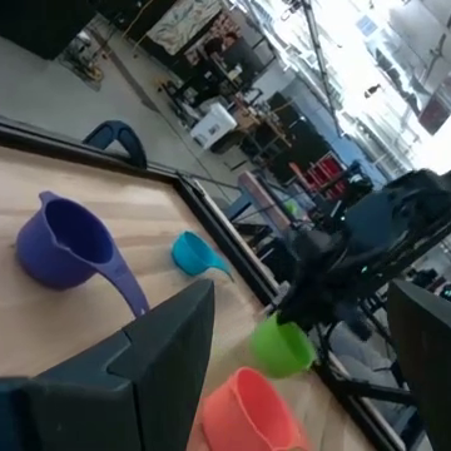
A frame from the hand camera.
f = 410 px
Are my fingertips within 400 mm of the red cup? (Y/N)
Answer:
Y.
